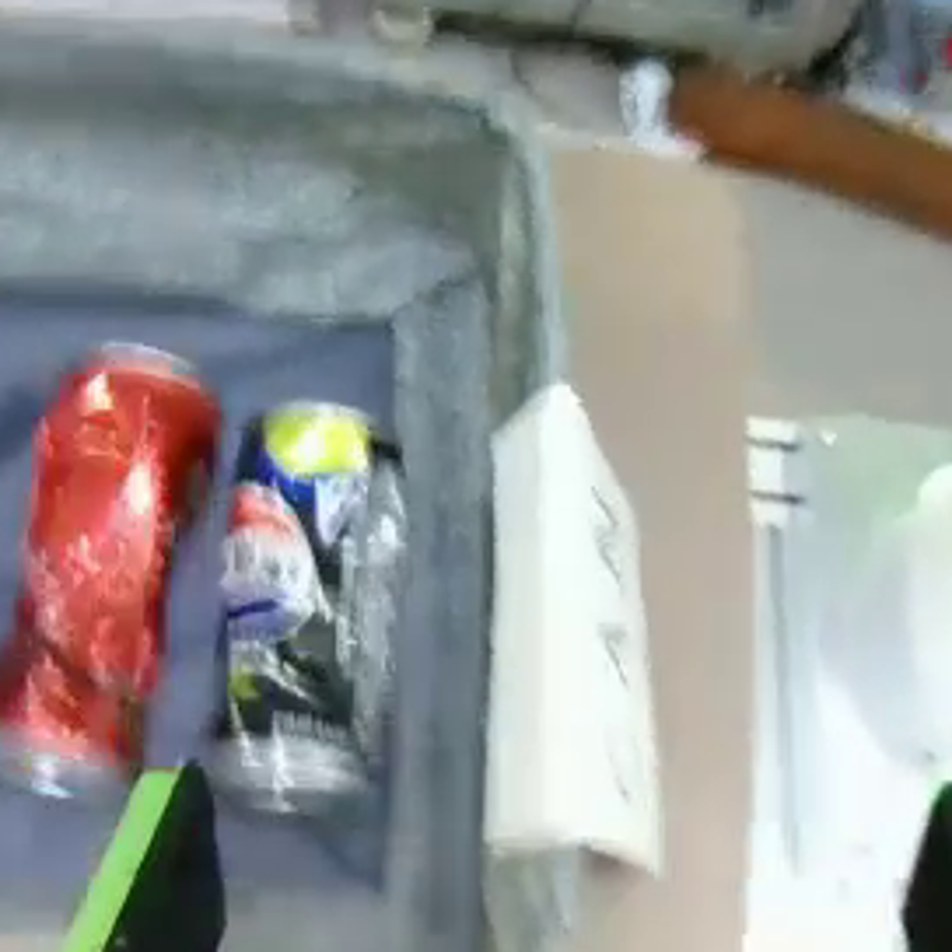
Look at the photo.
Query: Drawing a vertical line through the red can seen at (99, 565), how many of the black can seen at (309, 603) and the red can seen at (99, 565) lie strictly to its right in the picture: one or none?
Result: One.
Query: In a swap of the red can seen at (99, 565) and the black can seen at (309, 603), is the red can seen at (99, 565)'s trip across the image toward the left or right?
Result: Right.
